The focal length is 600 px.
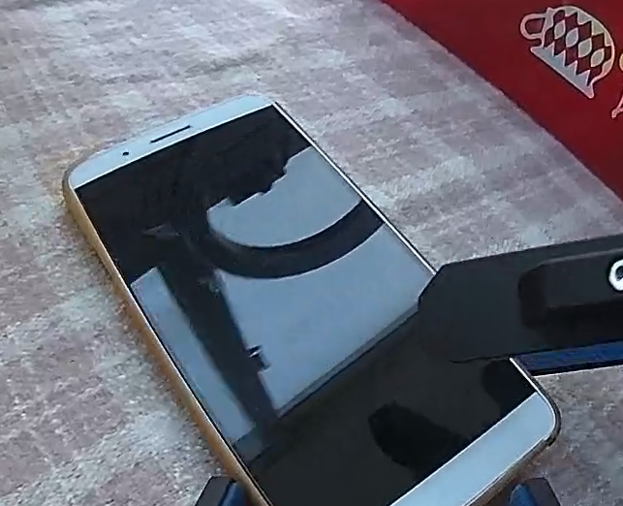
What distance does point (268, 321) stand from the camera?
14.4 centimetres

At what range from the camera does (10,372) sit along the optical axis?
13.0 centimetres

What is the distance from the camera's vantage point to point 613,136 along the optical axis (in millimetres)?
235

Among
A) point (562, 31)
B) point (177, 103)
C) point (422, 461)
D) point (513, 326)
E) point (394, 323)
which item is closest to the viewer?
point (513, 326)

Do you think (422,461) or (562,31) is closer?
(422,461)

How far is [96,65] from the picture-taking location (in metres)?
0.218

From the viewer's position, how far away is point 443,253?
19.0 cm

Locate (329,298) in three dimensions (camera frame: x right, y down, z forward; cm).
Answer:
(0.5, 1.1, 15.2)

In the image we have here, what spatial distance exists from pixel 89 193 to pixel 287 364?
0.075 m

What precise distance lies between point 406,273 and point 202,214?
0.190 ft

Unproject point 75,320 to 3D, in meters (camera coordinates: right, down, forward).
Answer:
(-0.061, 0.016, 0.144)

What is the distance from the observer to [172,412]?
0.134 m

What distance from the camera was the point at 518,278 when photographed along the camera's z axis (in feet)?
0.330

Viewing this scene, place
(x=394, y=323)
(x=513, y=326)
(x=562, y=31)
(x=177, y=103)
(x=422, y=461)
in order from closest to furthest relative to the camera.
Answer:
1. (x=513, y=326)
2. (x=422, y=461)
3. (x=394, y=323)
4. (x=177, y=103)
5. (x=562, y=31)

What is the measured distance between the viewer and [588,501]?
14.0 centimetres

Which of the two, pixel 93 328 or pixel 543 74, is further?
pixel 543 74

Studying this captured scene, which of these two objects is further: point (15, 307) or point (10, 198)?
point (10, 198)

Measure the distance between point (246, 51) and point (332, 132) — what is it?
0.060 meters

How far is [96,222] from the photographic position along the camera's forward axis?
155 mm

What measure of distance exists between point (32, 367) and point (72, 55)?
14.2 cm

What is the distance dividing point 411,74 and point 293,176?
0.120 meters

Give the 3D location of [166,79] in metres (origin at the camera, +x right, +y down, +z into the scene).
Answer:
(-0.057, -0.068, 0.220)

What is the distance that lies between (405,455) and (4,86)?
0.631 feet
